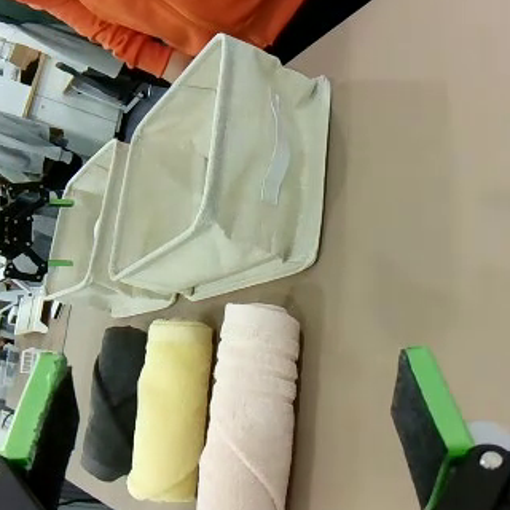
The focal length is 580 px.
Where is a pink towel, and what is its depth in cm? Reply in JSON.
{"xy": [247, 453], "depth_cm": 46.3}
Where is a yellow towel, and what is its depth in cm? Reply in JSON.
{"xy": [179, 346], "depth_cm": 63.9}
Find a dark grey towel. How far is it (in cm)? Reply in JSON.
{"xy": [123, 349], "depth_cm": 79.1}
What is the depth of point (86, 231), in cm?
101.2
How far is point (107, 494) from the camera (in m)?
0.83
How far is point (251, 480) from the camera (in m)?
0.46
